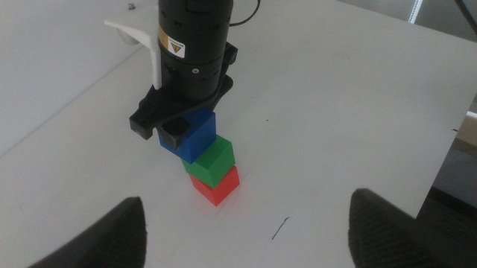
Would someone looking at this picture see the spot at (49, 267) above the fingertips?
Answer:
Nope
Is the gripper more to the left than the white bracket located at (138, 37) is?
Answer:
Nope
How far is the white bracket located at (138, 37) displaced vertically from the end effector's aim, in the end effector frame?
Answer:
45 mm up
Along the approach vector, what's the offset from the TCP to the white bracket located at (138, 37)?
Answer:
213 mm
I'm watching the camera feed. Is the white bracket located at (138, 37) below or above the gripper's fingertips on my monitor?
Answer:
Above
